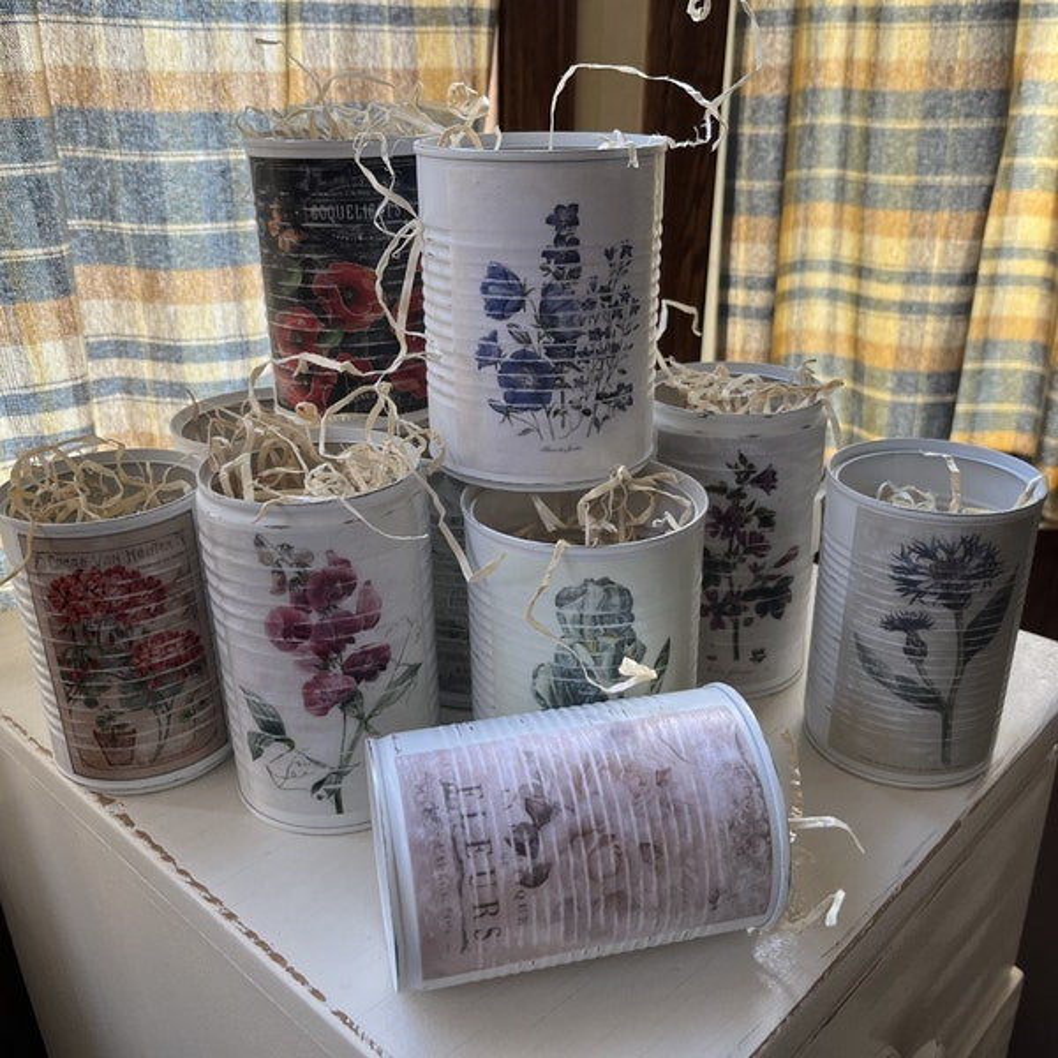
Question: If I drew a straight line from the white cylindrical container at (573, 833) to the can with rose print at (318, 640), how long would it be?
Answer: 10.2 cm

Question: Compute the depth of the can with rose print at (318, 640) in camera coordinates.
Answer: 51.2 cm

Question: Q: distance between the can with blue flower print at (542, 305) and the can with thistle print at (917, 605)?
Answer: 15.4 cm

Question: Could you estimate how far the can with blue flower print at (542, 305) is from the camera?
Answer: 51.2 cm

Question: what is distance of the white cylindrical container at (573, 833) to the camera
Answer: 47.0 cm

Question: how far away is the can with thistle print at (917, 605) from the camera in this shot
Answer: 53.4 cm

